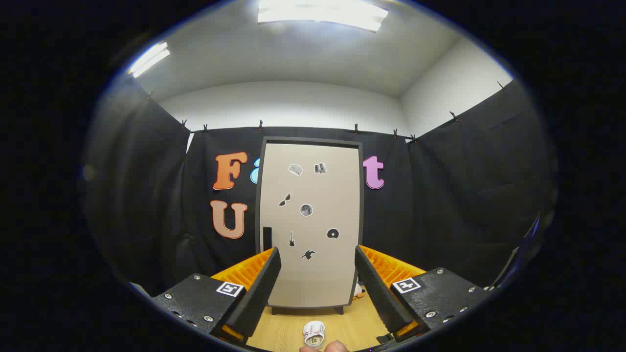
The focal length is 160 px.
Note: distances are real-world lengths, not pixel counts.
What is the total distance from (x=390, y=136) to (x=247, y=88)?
5.998 feet

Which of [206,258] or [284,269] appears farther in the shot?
[206,258]

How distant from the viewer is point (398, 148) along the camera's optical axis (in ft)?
3.965

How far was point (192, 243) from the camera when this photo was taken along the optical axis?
0.858m

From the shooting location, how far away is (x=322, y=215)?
20.88 inches

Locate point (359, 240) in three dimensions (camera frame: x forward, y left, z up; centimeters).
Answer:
(52.1, -14.7, -23.7)

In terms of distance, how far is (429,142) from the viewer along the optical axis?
104.7 centimetres

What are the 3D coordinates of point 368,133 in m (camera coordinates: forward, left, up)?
(1.220, -0.420, 0.467)

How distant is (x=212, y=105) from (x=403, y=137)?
86.85 inches

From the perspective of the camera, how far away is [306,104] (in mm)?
1601

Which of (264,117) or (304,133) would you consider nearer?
(304,133)

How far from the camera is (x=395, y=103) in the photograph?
1.822 metres

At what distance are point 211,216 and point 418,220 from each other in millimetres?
1578

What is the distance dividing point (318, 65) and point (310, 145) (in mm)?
1722

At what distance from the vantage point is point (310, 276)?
486mm

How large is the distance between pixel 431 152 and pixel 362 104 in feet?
3.711

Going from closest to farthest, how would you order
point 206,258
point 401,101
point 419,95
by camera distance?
1. point 206,258
2. point 419,95
3. point 401,101

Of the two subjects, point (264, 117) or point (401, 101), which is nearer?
point (264, 117)

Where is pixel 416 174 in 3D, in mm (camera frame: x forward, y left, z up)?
(1149, -819, 74)

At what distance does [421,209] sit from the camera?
1.054 meters

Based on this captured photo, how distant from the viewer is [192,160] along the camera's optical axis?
1.016 metres

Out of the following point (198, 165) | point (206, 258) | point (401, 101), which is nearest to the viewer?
point (206, 258)

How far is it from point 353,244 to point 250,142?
1064 millimetres
